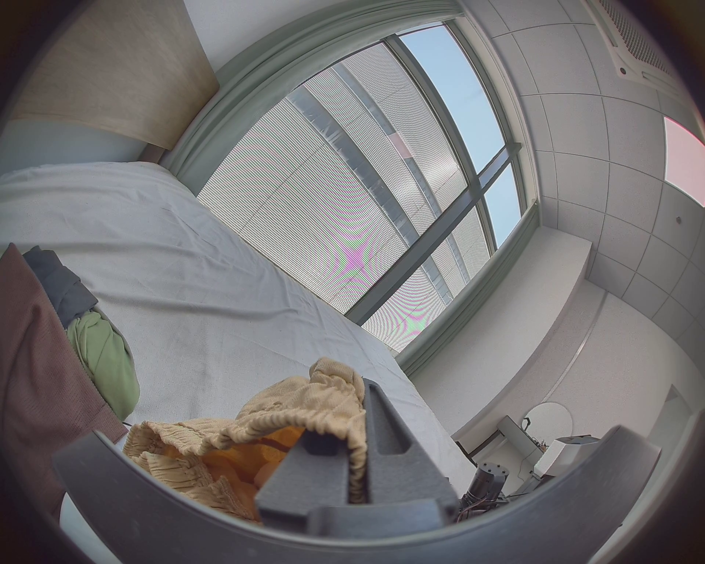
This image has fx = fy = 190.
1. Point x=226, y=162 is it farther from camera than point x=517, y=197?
nope
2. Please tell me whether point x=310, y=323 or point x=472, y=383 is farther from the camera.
I think point x=472, y=383.
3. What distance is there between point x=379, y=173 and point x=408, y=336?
Just about 1.49 m.
